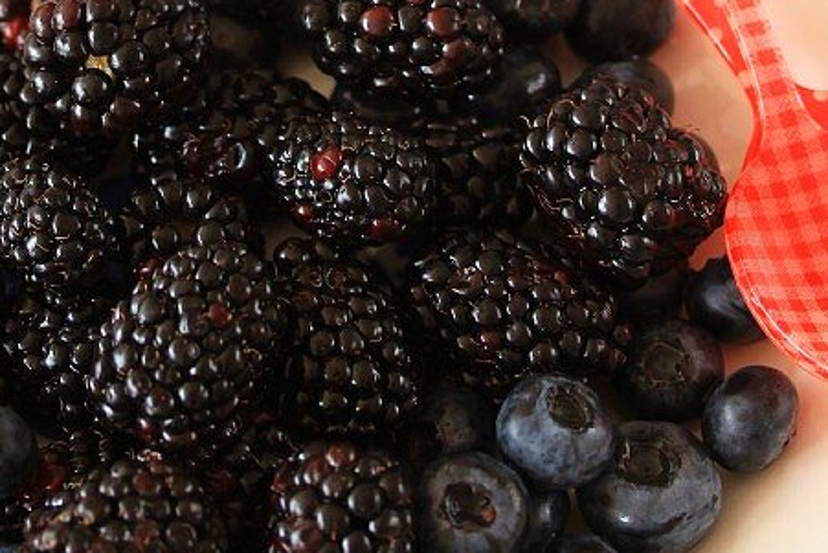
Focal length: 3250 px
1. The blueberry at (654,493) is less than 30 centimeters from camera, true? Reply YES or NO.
NO
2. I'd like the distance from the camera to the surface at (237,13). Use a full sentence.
Looking through the camera, the surface at (237,13) is about 41.5 centimeters away.
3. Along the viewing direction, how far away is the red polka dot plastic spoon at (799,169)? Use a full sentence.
Relative to the camera, the red polka dot plastic spoon at (799,169) sits at a depth of 40.7 centimeters.
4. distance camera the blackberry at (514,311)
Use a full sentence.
From the lens, the blackberry at (514,311) is about 38.4 centimeters away.
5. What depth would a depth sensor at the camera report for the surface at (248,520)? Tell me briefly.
The depth of the surface at (248,520) is 37.8 centimeters.
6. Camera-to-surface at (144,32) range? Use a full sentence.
Looking through the camera, the surface at (144,32) is about 39.1 centimeters away.
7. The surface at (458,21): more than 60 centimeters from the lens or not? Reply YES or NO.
NO
